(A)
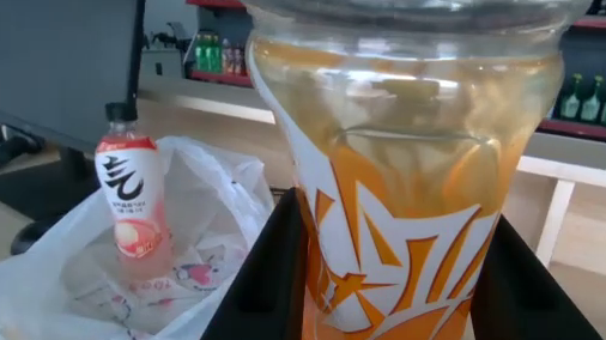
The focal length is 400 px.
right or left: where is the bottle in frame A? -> left
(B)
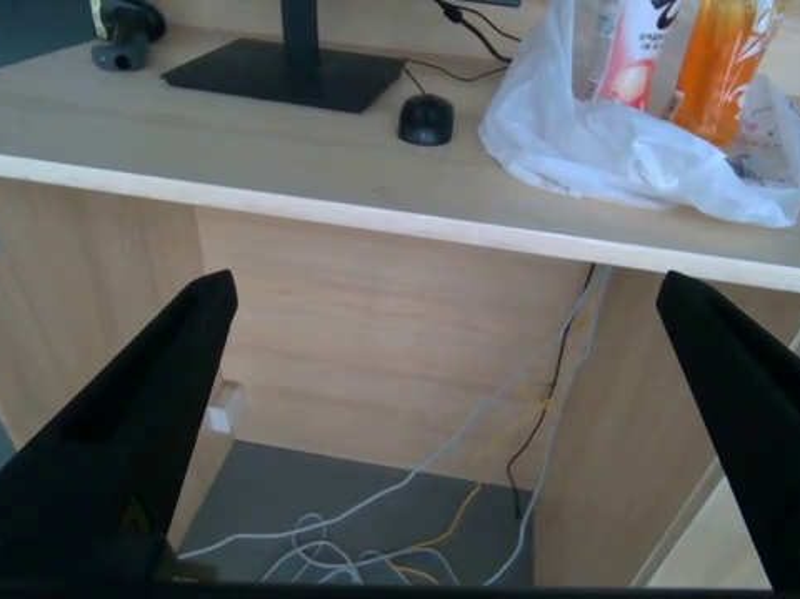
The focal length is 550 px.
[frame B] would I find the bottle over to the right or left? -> right
